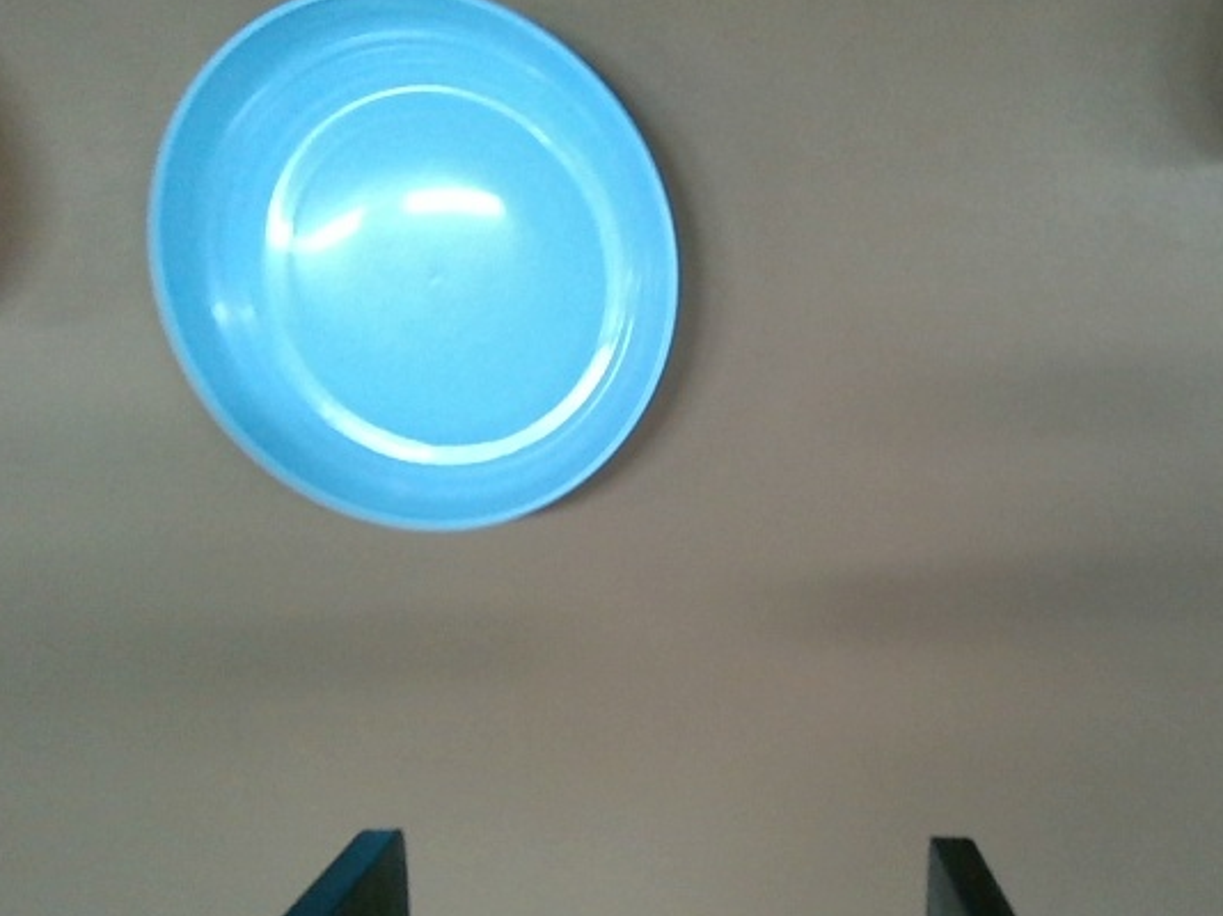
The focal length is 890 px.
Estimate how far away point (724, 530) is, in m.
0.387
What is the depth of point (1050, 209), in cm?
34.9
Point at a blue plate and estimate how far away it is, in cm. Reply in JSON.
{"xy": [415, 250], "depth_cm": 34.9}
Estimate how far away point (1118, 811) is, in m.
0.427
